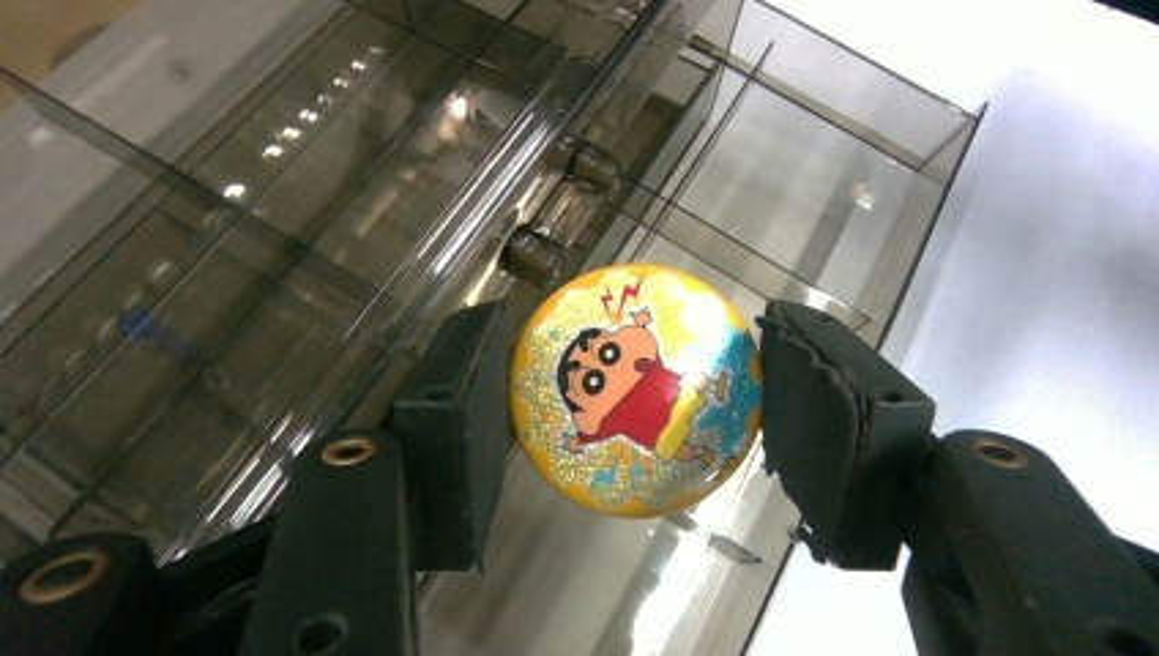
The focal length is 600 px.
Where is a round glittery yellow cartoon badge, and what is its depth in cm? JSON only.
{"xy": [632, 364], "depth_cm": 8.7}
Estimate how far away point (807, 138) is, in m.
0.241
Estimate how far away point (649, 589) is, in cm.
17.8
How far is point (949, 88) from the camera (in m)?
0.254
